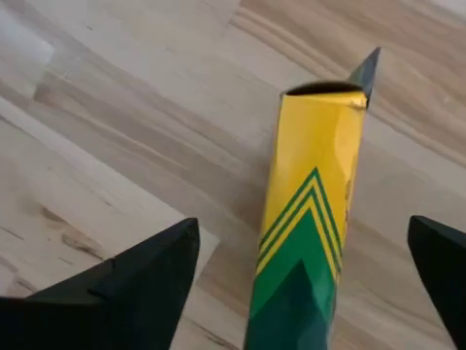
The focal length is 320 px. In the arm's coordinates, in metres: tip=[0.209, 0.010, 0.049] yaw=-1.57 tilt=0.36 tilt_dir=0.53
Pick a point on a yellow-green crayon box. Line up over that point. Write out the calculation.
Yellow-green crayon box: pixel (313, 194)
Going straight down, the gripper lands at: (308, 229)
Error right in the image: about 0.003 m
Error up in the image: about 0.014 m
Image right, in the arm's axes = (cos(yaw), sin(yaw)) = (cos(-1.57), sin(-1.57)) = (0.001, -1.000)
Image up, in the arm's axes = (-sin(yaw), cos(yaw)) = (1.000, 0.001)
Move = error right * image right + error up * image up = 0.003 * (0.001, -1.000) + 0.014 * (1.000, 0.001) = (0.014, -0.003) m
Target = tip + move = (0.209, 0.010) + (0.014, -0.003) = (0.223, 0.007) m
Length of the move = sqrt(0.014^2 + (-0.003)^2) = 0.014 m
Lined up before moving (within 0.02 m)? 0.014 < 0.02, so yes
